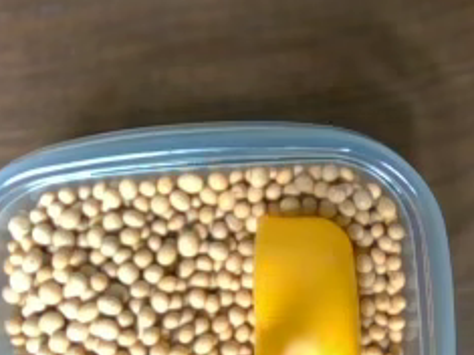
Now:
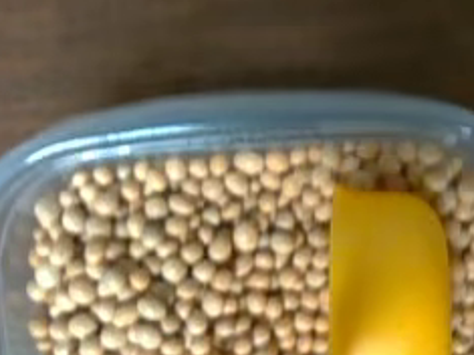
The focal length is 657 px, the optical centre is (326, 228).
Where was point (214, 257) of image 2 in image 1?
[162, 262]
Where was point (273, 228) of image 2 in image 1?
[210, 237]
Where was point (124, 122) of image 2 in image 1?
[84, 150]
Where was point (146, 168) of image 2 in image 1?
[103, 188]
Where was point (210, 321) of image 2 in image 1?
[159, 316]
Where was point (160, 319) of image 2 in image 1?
[117, 315]
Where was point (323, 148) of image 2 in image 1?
[252, 169]
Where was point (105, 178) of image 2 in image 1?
[69, 197]
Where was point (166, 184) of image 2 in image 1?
[120, 202]
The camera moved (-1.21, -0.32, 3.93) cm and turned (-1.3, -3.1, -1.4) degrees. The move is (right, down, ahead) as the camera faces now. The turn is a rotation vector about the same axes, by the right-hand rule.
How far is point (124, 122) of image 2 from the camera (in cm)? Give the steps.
In image 1: (84, 150)
Lens distortion: small
Without the rotation = (84, 150) rotated by (1.3, 3.1, 1.4) degrees = (125, 131)
Disparity in y = 131 - 122 = 9 px, too small to triangulate
Depth ≈ 16.9 cm
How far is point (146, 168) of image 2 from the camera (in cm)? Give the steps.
In image 1: (103, 188)
Lens distortion: small
Without the rotation = (103, 188) rotated by (1.3, 3.1, 1.4) degrees = (143, 169)
Disparity in x = 143 - 146 = -3 px, too small to triangulate
Depth ≈ 18.3 cm
